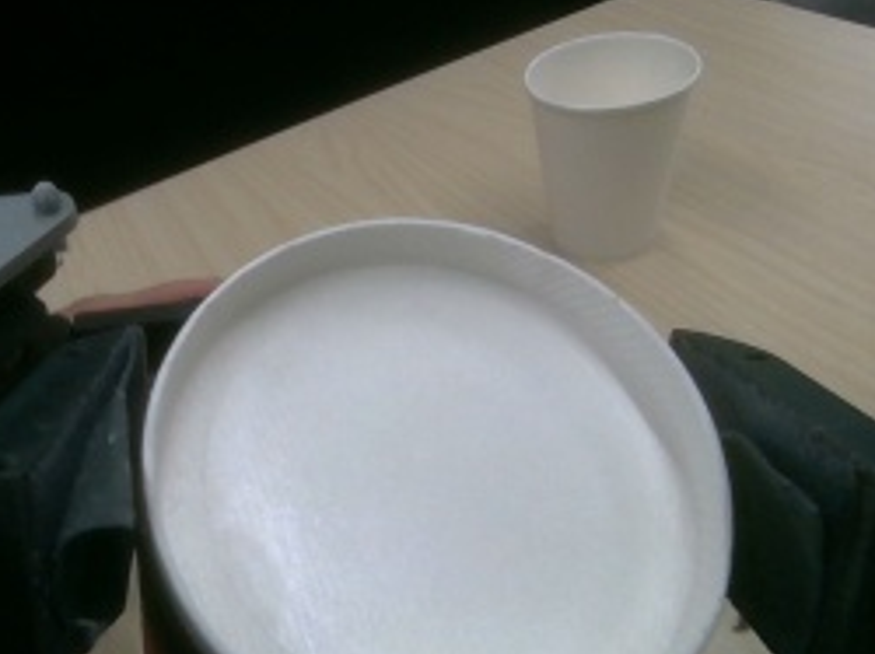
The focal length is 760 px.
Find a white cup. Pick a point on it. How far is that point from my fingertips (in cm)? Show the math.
Where the fingertips would meet: pixel (390, 380), depth ≈ 11.2 cm
White cup: pixel (607, 82), depth ≈ 37.7 cm
Ahead = object depth - fingertip depth = 37.7 - 11.2 = 26.5 cm
Right of the fingertips ≈ 12.9 cm
Down from the fingertips ≈ -12.9 cm
Distance = √(ahead² + right² + down²) = √(26.5² + 12.9² + (-12.9)²) = 32.2 cm
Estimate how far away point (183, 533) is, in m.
0.07
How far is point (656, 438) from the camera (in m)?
0.09
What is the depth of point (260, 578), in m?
0.07
